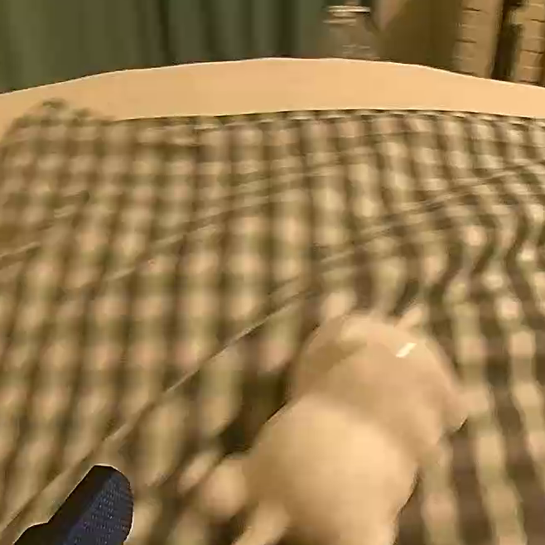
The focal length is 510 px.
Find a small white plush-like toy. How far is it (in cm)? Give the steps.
Location: (329, 471)
Opposite edges: (274, 415), (399, 510)
Span in the image = sqrt((399 - 274)^2 + (510 - 415)^2) = 157 px
Real span: about 4.1 cm
Depth = focal length * real span / span in the image = 510 * 4.1 / 157 = 13.3 cm
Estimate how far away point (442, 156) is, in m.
0.260
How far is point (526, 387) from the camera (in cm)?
17.2
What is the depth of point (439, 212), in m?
0.229
